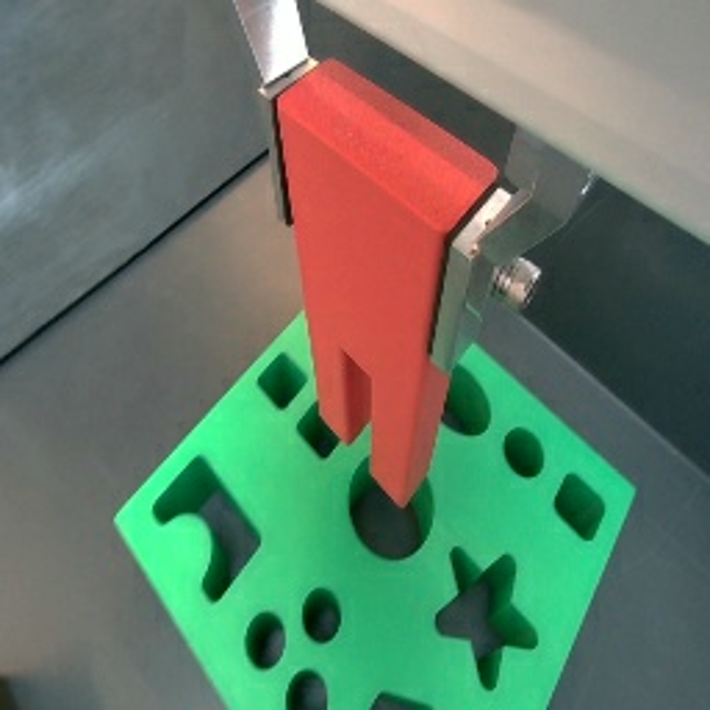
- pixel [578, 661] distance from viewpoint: 276 millimetres
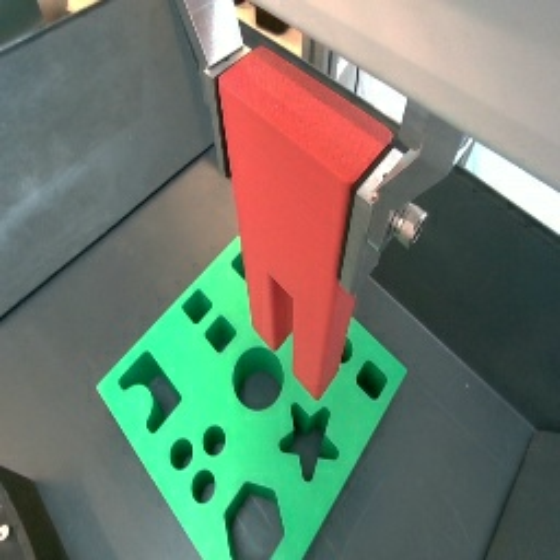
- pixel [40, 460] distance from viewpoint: 365 millimetres
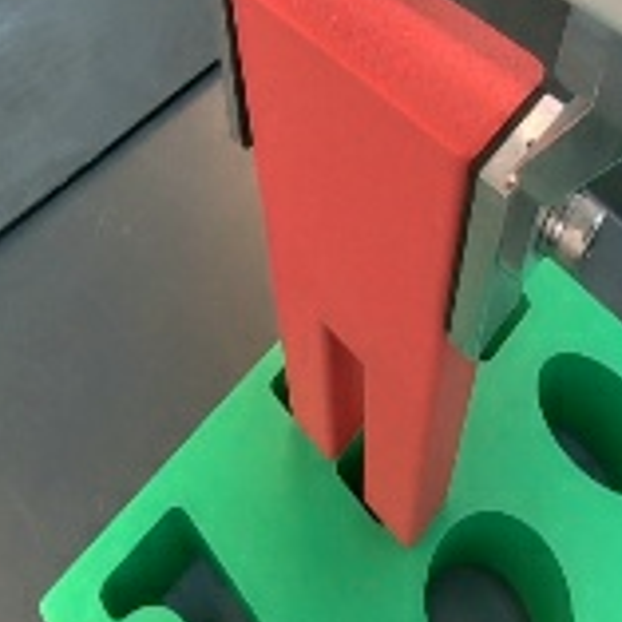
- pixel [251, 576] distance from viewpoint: 226 millimetres
